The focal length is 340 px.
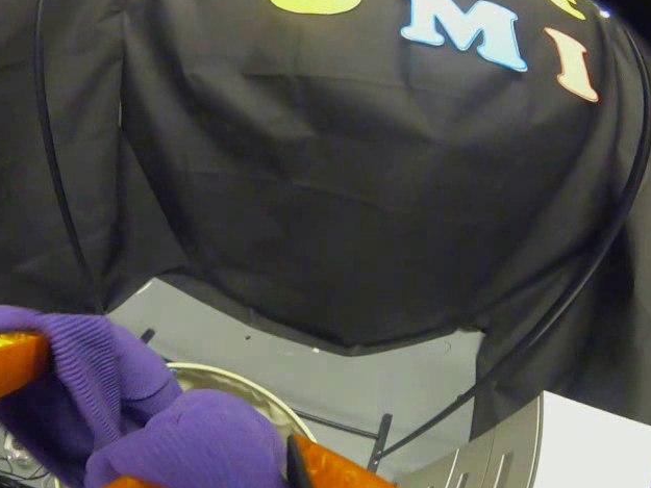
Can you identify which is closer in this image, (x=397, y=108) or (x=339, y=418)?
(x=397, y=108)

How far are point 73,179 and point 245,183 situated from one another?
0.567 meters

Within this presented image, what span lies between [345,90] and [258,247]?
63.1cm

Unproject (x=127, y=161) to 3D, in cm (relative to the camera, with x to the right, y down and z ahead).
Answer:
(-66.5, -35.6, 99.0)

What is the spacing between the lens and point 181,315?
1.301m

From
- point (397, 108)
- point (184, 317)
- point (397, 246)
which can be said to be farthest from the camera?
point (184, 317)

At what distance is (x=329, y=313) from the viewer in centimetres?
120.0

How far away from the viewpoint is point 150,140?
3.046ft

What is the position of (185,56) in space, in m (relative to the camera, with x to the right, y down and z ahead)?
(-0.359, -0.655, 0.785)

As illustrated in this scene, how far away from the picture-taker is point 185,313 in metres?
1.315

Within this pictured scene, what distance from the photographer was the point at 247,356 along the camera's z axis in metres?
1.200

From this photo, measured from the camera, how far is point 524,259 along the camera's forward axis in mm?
988

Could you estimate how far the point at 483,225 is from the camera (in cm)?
93.1

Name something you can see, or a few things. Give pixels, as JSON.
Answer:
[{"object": "laundry hamper", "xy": [244, 387]}]

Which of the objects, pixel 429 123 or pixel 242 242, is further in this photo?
pixel 242 242

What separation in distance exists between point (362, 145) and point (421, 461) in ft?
3.904

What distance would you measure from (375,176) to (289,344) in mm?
803

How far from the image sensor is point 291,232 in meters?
1.040
